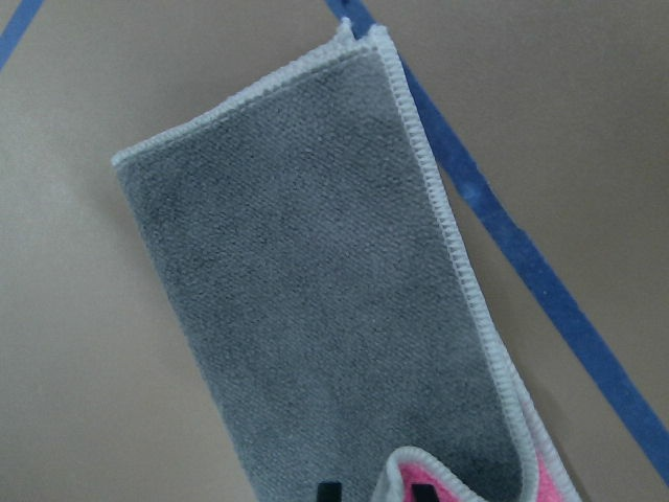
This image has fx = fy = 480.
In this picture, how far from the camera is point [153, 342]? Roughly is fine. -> It's about 236 mm away.
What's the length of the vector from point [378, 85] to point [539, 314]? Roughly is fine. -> It's about 96 mm.
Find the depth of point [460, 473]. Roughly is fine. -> I'd estimate 181 mm.
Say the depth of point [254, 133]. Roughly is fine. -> The camera is 187 mm from point [254, 133].
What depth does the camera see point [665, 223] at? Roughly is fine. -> Close to 146 mm.
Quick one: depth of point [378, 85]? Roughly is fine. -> Around 166 mm.
